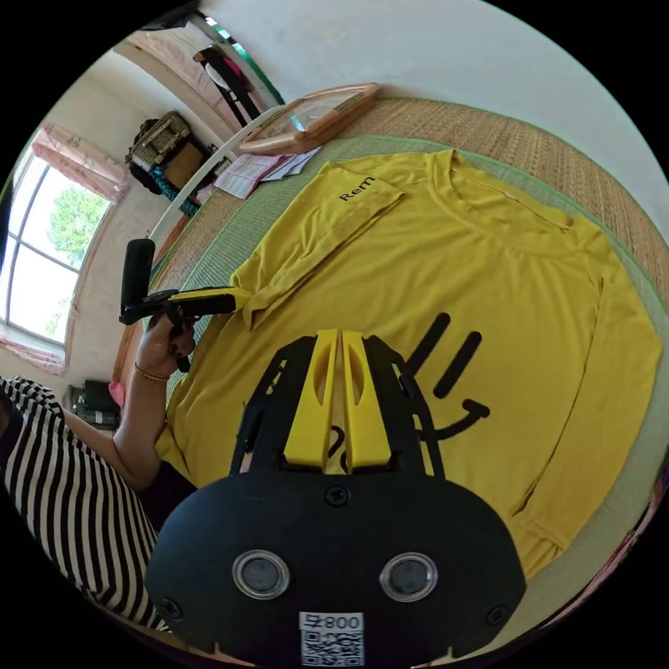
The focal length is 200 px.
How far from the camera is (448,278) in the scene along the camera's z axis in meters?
0.23

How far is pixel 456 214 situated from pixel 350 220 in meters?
0.17

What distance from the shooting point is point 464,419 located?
0.631 feet

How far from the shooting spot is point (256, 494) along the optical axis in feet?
0.14

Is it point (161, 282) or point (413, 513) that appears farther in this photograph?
point (161, 282)

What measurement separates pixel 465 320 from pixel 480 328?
0.069ft

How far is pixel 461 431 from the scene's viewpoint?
19.0 centimetres

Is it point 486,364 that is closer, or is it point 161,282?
point 486,364

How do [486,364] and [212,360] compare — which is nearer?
[486,364]

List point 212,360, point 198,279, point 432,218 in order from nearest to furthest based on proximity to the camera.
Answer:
point 432,218 < point 212,360 < point 198,279

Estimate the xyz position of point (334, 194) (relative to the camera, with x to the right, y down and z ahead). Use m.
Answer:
(0.000, -0.269, 0.342)

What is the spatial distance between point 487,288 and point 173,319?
445mm

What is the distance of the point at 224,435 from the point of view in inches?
12.23

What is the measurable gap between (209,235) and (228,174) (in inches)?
12.11

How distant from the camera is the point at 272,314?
0.33m

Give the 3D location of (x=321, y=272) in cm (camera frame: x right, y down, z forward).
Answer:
(-2.0, -9.6, 31.1)

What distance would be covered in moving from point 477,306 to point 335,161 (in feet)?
1.48

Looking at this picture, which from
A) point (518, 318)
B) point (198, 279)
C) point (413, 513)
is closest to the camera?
point (413, 513)

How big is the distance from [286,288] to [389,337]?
0.585 feet

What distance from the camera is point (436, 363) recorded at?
0.725 feet

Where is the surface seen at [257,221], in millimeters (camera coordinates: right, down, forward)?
(-188, -273, 435)

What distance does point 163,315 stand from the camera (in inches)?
10.01

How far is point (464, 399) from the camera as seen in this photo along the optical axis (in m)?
0.20
